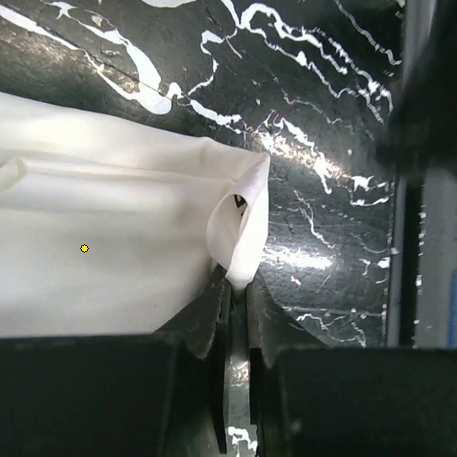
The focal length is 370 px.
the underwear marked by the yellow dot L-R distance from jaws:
1.9 inches left
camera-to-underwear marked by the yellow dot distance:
4.5 inches
